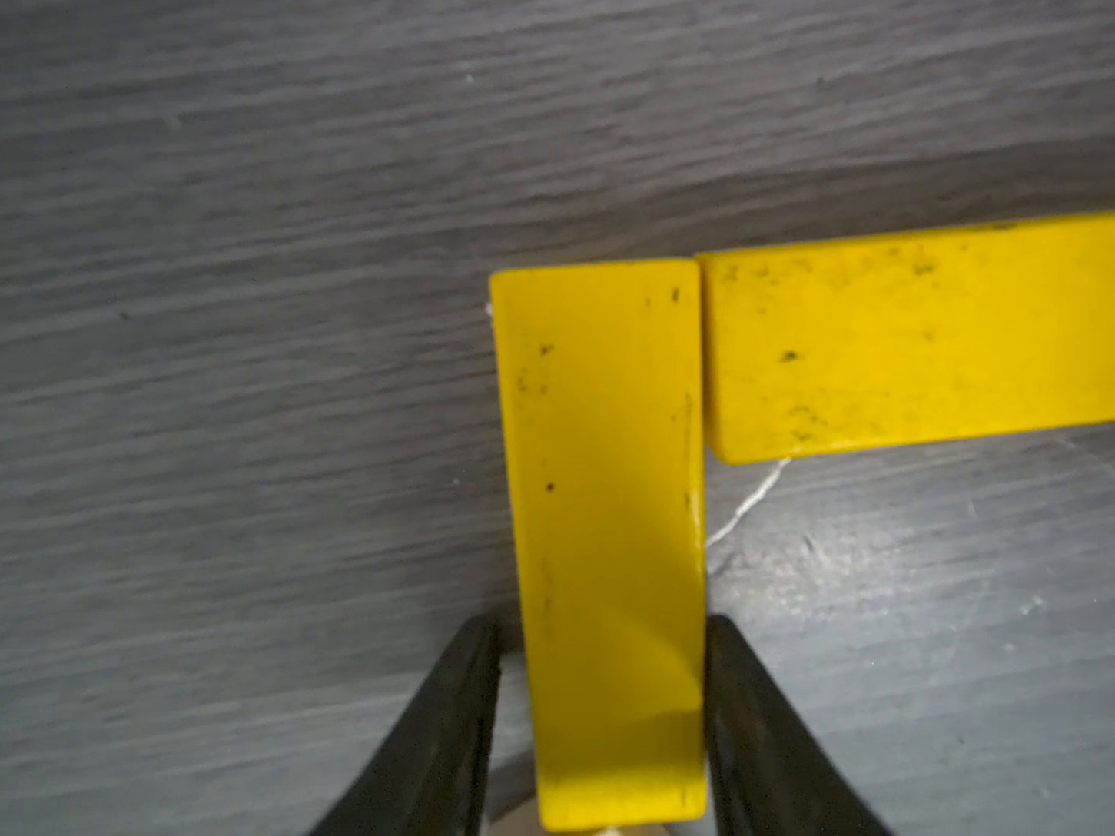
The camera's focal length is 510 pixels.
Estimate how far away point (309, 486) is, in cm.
8.7
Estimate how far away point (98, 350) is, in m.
0.081
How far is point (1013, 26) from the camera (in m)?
0.077
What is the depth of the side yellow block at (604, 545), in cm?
7.1
